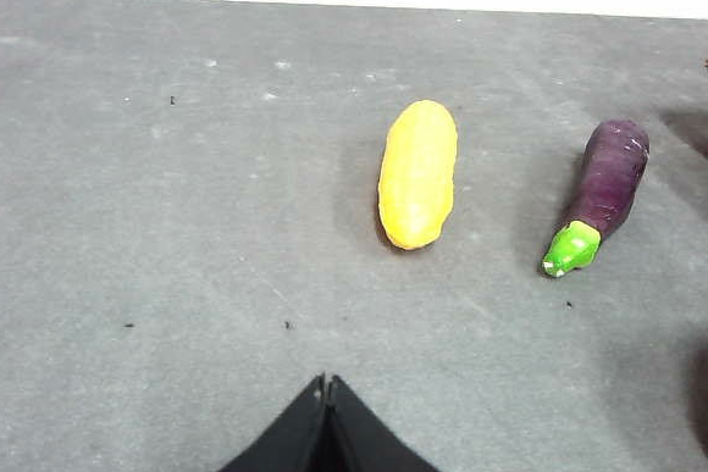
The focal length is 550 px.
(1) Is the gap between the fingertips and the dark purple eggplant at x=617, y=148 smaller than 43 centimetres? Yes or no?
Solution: Yes
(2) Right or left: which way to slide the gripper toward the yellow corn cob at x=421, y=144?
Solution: Right
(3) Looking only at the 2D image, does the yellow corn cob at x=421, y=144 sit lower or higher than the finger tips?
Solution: Higher
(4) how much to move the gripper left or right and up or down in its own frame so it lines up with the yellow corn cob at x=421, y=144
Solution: Right by 55 millimetres; up by 34 millimetres
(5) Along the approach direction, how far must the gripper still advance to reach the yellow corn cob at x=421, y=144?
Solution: 215 millimetres
